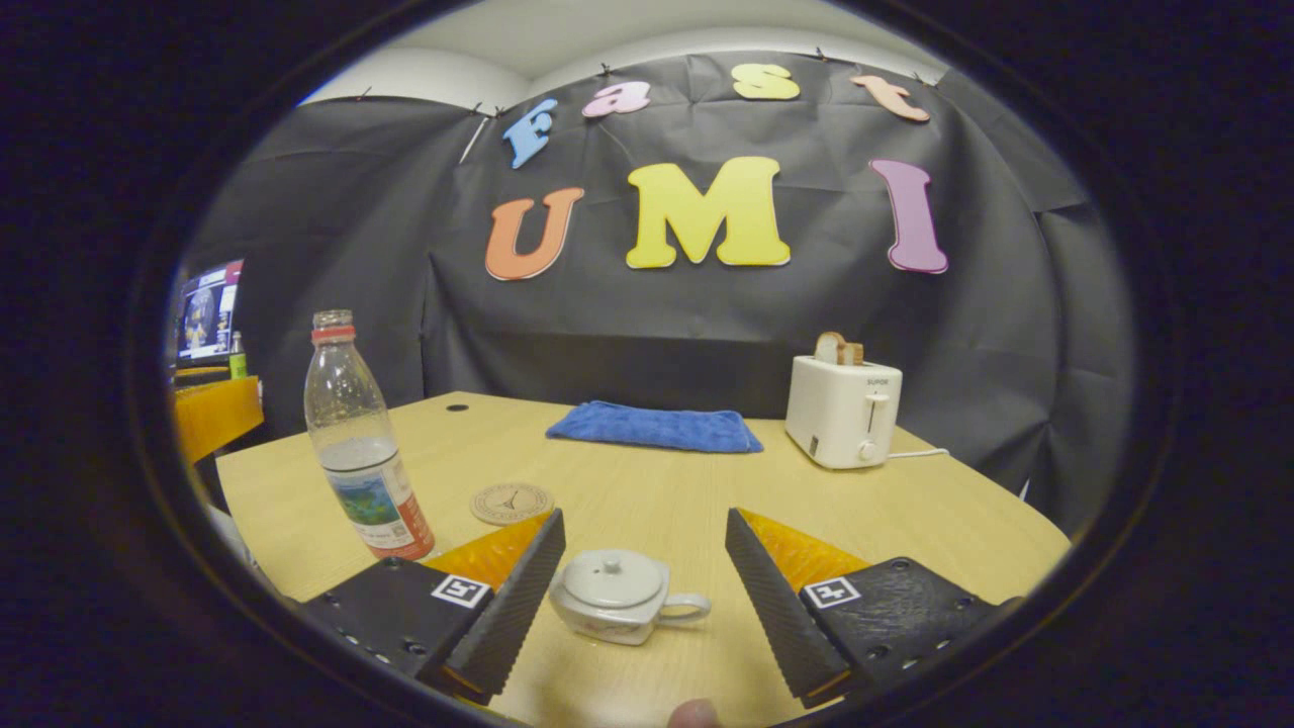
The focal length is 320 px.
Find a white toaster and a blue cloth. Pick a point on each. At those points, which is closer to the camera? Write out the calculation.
White toaster: at (842, 407), depth ≈ 38.2 cm
Blue cloth: at (599, 421), depth ≈ 58.3 cm
Comparison: 38.2 < 58.3
Closer: white toaster
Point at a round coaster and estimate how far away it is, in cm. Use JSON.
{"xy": [510, 502], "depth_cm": 30.5}
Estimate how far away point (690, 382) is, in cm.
67.9
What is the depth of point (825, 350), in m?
0.502
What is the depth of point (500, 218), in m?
0.799
